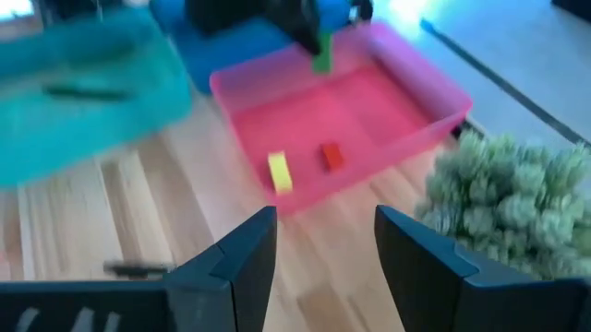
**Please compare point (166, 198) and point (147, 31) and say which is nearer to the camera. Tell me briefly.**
Closer: point (166, 198)

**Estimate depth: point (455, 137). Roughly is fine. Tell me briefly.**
That's 39 centimetres.

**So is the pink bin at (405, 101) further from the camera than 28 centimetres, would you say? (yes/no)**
Yes

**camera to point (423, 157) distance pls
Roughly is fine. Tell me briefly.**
Depth: 37 centimetres.

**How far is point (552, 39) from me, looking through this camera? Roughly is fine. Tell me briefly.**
Looks like 200 centimetres.

